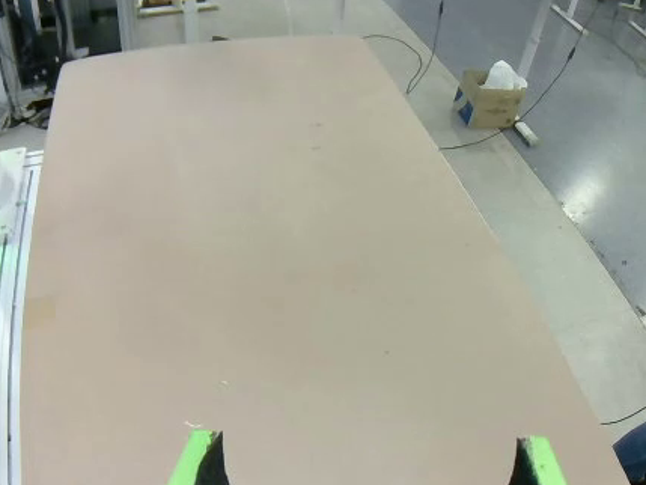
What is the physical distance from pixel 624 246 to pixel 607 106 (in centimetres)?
127.4

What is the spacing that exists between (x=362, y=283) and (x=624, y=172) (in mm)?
2419

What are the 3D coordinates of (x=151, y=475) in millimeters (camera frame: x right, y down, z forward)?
(-162, 215, 454)

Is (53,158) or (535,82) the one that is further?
(535,82)

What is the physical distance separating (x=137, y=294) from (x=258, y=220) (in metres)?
0.183

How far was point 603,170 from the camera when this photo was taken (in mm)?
2453

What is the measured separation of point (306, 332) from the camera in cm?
58.0

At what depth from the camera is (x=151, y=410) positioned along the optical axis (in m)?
0.500

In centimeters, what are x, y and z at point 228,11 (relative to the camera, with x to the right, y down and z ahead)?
(-59.3, -145.3, 314.0)

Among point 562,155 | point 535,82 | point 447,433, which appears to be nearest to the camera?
point 447,433

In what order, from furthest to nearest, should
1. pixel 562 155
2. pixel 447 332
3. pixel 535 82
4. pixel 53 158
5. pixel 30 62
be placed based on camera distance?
1. pixel 535 82
2. pixel 562 155
3. pixel 30 62
4. pixel 53 158
5. pixel 447 332

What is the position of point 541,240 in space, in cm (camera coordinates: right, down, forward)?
(87.9, -1.8, 205.4)

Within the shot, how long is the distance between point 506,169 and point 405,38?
126.6cm

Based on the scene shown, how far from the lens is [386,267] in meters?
0.652

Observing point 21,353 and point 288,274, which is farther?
point 288,274

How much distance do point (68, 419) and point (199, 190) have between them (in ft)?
1.159

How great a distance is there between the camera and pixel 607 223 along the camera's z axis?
2180 mm

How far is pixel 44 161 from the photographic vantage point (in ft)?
2.427

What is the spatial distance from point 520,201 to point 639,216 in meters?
0.650

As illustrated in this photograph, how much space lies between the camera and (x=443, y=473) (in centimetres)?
47.9

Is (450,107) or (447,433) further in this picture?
(450,107)

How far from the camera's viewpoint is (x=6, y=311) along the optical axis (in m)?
0.721

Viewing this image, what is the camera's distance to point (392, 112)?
890 millimetres
